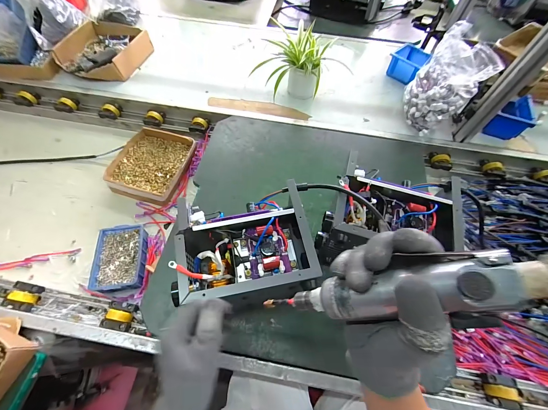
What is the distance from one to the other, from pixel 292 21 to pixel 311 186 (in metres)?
0.957

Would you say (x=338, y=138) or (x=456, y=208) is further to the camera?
(x=338, y=138)

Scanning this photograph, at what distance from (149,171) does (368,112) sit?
0.682 meters

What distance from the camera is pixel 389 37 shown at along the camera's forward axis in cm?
103.4

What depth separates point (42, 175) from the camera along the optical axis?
71.9 centimetres

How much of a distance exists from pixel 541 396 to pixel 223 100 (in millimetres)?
1016

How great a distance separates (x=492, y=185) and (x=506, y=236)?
166 mm

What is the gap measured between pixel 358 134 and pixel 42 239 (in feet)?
2.854

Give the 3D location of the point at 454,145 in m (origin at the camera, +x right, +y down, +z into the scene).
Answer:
(0.521, -0.171, 0.718)

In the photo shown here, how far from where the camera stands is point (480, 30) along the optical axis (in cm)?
110.5

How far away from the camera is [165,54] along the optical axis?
2.938ft

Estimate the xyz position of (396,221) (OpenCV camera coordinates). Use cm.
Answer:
(22.3, 3.0, 45.2)

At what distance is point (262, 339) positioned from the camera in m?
0.458

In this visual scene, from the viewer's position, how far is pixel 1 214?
2.154ft

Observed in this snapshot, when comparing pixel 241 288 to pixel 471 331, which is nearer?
pixel 241 288

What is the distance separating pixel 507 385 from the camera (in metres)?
0.456

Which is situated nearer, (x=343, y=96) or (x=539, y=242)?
(x=539, y=242)

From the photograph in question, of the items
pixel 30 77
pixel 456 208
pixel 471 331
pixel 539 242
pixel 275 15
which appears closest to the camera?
pixel 456 208

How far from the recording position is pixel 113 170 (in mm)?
692

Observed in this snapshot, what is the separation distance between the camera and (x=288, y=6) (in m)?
1.087

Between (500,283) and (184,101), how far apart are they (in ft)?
2.747

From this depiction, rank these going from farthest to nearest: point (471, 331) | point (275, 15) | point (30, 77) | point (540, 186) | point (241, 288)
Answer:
point (275, 15) > point (30, 77) > point (540, 186) > point (471, 331) > point (241, 288)

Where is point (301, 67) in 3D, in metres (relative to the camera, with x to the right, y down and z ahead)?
(0.082, -0.401, 0.729)
